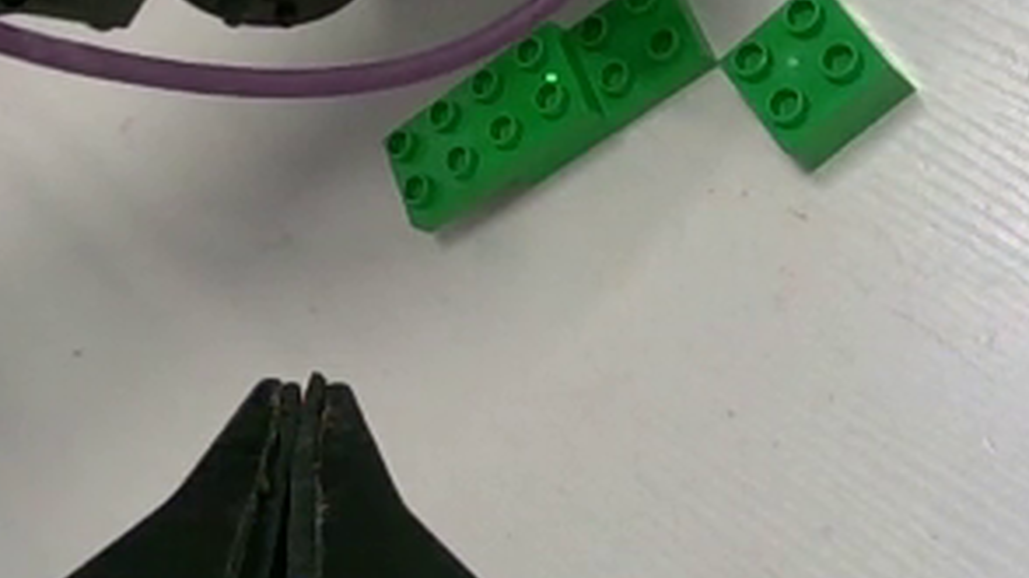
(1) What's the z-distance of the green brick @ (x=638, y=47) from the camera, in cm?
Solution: Approximately 37.0 cm
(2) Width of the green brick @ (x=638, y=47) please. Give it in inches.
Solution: Approximately 1.2 in
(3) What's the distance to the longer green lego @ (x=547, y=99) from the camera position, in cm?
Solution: Approximately 37.7 cm
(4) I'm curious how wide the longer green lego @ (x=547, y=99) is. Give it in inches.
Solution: Approximately 1.4 in
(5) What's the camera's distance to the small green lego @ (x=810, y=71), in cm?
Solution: Approximately 32.9 cm
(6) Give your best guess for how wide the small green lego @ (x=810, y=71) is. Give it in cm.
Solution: Approximately 3.0 cm
